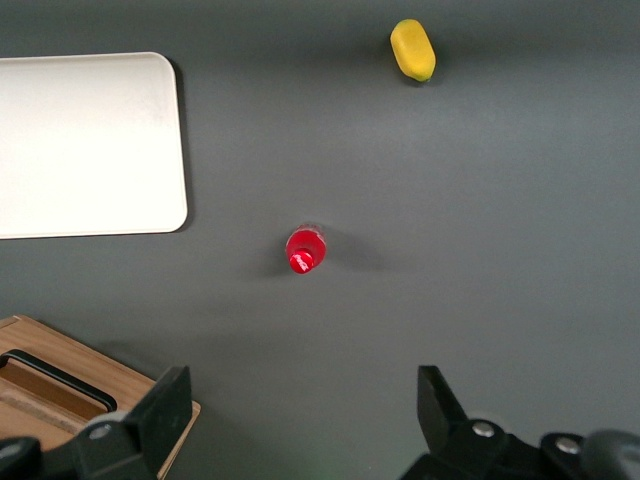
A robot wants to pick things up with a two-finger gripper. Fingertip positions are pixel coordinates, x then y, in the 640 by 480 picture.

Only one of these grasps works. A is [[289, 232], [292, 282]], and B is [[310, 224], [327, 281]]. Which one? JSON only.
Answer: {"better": "A", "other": "slips"}

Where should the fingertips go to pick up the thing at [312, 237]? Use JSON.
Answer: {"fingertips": [[298, 226], [314, 284]]}

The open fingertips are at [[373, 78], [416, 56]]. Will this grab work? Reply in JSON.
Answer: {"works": false, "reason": "finger_hits_object"}

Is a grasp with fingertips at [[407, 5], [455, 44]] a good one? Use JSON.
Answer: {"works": false, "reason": "misses"}

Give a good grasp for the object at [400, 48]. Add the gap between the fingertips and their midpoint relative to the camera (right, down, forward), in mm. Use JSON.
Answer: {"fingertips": [[384, 69], [438, 42]], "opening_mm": 86, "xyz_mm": [125, -268, 556]}

